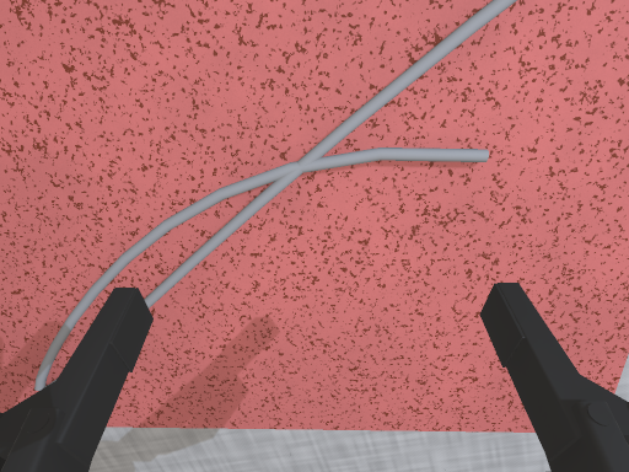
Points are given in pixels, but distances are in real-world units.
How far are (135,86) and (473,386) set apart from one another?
0.26 meters

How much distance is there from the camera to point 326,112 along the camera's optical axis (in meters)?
0.17

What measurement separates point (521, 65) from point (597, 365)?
0.18 meters

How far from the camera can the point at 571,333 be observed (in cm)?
20.9

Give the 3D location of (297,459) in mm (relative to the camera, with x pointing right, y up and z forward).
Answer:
(-12, -167, 268)

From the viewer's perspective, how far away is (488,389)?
0.23 m

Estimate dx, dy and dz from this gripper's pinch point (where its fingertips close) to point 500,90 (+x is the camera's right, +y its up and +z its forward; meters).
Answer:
(0.084, 0.087, 0.047)

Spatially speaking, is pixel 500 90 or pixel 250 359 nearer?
pixel 500 90

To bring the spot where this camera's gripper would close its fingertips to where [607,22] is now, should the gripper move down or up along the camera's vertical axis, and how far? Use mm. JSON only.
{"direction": "up", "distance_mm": 110}

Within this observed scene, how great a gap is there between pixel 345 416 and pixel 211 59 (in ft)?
0.76

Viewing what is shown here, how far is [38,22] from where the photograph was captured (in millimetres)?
163

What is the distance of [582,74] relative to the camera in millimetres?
158

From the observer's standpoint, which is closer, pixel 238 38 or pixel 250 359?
pixel 238 38

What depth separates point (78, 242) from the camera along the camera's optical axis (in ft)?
0.68

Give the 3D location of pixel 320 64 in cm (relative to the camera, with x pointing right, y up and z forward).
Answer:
(0.3, 7.8, 16.3)

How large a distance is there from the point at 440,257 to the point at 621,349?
0.13 m

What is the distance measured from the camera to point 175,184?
7.45 inches

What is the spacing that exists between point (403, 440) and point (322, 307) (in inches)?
4.92

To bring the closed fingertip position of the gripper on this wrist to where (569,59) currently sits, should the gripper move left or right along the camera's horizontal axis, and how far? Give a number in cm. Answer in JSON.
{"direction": "right", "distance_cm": 11.0}

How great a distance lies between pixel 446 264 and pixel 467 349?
2.40 inches

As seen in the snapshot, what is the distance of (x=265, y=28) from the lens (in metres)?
0.16

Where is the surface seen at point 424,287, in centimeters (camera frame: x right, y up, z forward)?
(6.3, -2.9, 20.3)

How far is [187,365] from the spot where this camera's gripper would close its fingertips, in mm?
162

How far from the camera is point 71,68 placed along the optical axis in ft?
0.56

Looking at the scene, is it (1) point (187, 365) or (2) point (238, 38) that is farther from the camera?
(1) point (187, 365)
